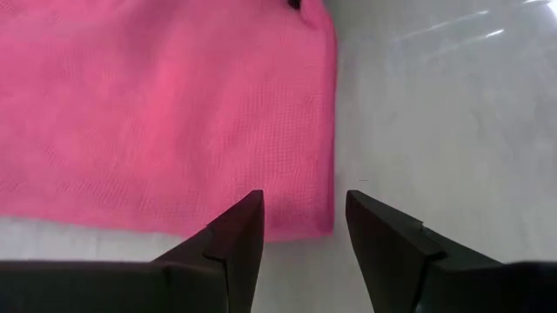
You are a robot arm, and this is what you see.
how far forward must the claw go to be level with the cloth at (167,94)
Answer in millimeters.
42 mm
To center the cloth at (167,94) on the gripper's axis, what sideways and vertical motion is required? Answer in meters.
left by 0.065 m; up by 0.039 m
